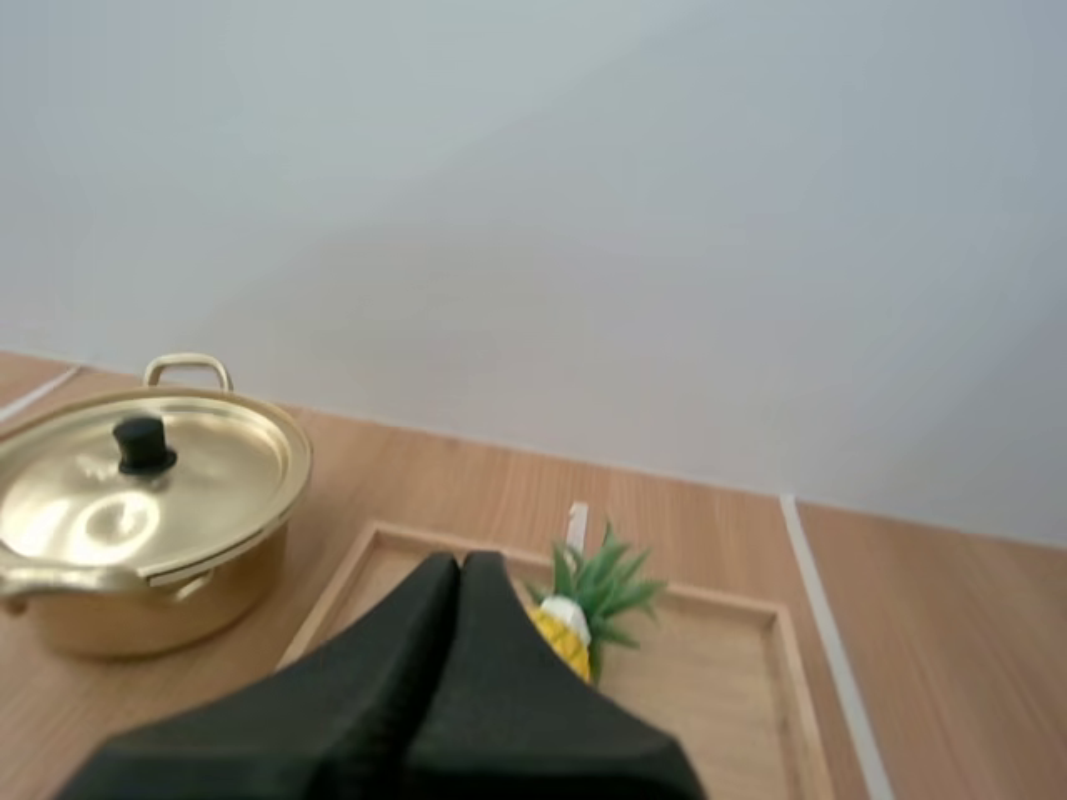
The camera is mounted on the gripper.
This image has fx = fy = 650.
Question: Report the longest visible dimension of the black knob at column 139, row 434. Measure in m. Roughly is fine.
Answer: 0.03 metres.

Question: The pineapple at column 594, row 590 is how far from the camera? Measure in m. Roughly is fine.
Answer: 0.32 metres.

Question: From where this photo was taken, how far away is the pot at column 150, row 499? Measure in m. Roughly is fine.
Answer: 0.32 metres.

